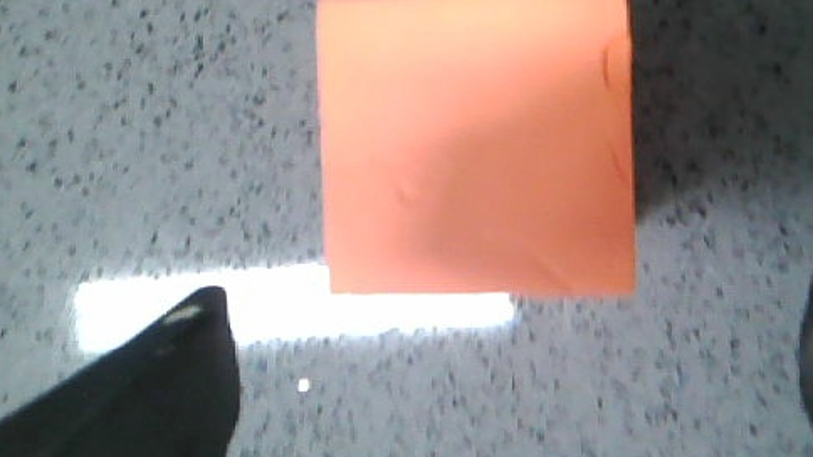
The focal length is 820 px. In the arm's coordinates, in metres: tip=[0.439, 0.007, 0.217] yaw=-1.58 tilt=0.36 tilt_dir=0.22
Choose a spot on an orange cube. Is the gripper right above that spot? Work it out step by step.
Orange cube: pixel (479, 158)
Spot straight below the gripper: (556, 274)
Gap right in the image ≈ -0.014 m
Gap up in the image ≈ 0.024 m
Image right, in the arm's axes = (cos(yaw), sin(yaw)) = (cos(-1.58), sin(-1.58)) = (-0.009, -1.000)
Image up, in the arm's axes = (-sin(yaw), cos(yaw)) = (1.000, -0.009)
Move = gap right × image right + gap up × image up = -0.014 × (-0.009, -1.000) + 0.024 × (1.000, -0.009) = (0.024, 0.014) m
Goal = tip + move = (0.439, 0.007) + (0.024, 0.014) = (0.463, 0.021) m
Length of the move = √(0.024² + 0.014²) = 0.028 m
Lined up (within 0.02 m)? 0.028 ≥ 0.02, so no
